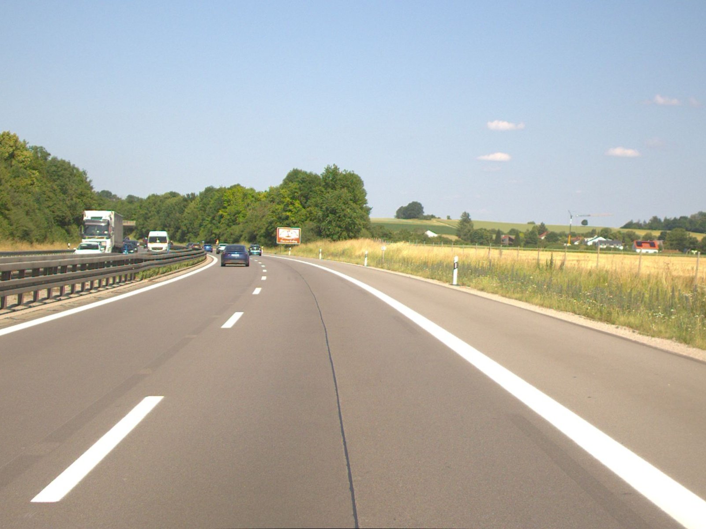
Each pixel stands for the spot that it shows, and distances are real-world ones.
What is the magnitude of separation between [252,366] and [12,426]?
6149 mm

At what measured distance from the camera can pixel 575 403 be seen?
1402 cm

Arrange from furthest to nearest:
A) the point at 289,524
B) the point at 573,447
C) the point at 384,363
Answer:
the point at 384,363, the point at 573,447, the point at 289,524

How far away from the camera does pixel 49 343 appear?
21472mm

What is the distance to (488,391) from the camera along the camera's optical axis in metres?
15.1

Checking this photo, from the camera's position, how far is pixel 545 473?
32.4 ft

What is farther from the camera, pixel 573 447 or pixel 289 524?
pixel 573 447

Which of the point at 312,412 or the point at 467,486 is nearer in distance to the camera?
the point at 467,486

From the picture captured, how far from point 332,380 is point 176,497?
7383 mm

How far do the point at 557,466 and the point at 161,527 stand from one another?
3313 millimetres

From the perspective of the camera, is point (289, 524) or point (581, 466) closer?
point (289, 524)

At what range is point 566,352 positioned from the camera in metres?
20.2

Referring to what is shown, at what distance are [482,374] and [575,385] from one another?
5.19 feet

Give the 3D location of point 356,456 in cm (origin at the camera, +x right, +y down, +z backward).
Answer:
(3, 134, -1059)

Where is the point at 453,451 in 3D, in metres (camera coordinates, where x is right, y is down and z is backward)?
(0.73, 1.34, -10.88)

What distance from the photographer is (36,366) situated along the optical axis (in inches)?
698

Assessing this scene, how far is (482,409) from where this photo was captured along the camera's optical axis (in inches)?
532

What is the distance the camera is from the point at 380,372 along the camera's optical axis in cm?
1714

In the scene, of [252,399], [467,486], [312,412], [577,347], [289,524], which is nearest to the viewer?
[289,524]

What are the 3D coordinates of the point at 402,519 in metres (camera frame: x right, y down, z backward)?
(0.27, 1.38, -8.23)

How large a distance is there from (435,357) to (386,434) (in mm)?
7484

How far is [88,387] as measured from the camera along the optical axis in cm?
1538

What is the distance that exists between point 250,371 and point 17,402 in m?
3.89
